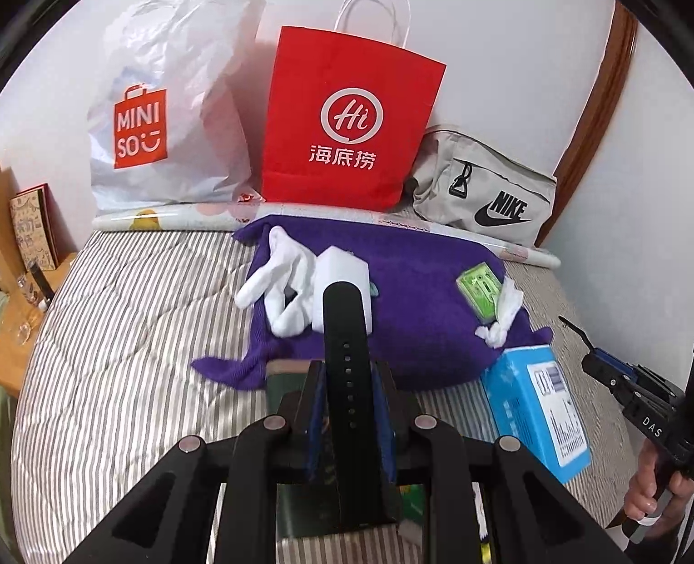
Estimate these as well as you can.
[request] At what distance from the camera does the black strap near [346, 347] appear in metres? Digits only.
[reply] 0.123
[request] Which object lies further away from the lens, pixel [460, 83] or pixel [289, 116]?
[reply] pixel [460, 83]
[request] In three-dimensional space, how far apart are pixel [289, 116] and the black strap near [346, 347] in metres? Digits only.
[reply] 0.328
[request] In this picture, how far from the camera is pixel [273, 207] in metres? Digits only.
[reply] 0.346
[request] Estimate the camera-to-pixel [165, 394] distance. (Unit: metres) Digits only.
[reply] 0.192
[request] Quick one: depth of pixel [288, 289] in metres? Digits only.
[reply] 0.261
